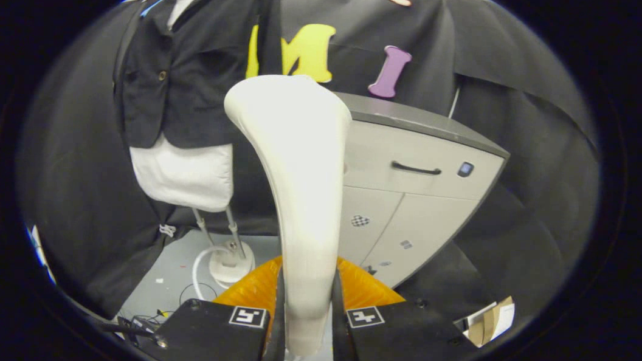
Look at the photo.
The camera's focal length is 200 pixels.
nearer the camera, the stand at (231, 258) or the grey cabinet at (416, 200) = the grey cabinet
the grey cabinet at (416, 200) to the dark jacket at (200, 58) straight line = 56.4 cm
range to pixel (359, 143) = 33.3 cm
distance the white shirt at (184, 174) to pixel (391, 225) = 49.3 cm
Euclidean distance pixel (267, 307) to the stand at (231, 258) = 90.5 cm
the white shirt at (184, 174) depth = 35.5 cm
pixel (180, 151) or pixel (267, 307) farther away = pixel (180, 151)
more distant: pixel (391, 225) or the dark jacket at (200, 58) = pixel (391, 225)
